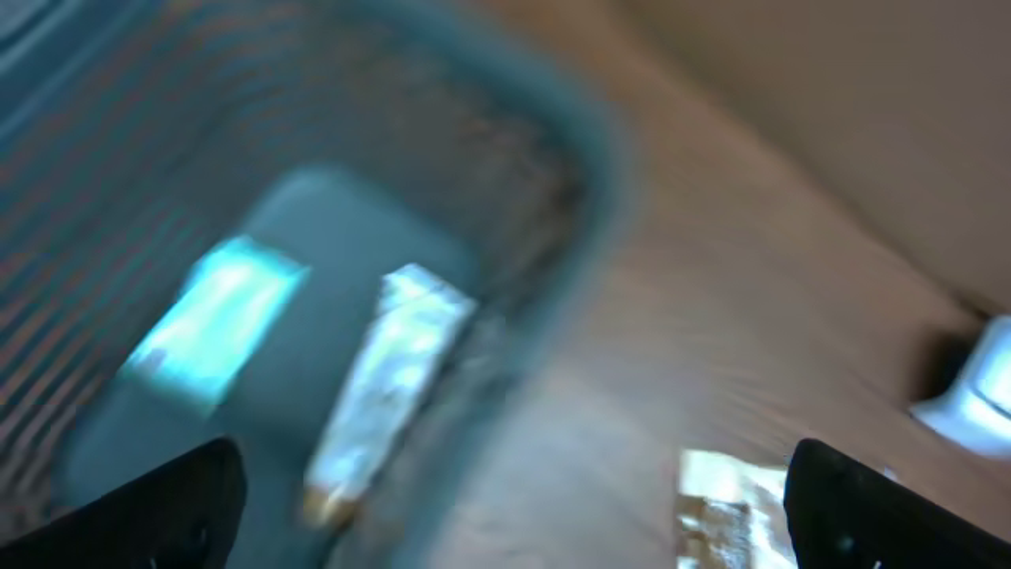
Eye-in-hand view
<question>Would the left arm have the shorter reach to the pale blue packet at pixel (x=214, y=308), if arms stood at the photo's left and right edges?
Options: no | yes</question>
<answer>yes</answer>
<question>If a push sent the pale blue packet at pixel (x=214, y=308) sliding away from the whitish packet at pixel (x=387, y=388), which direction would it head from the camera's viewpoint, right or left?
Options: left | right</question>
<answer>left</answer>
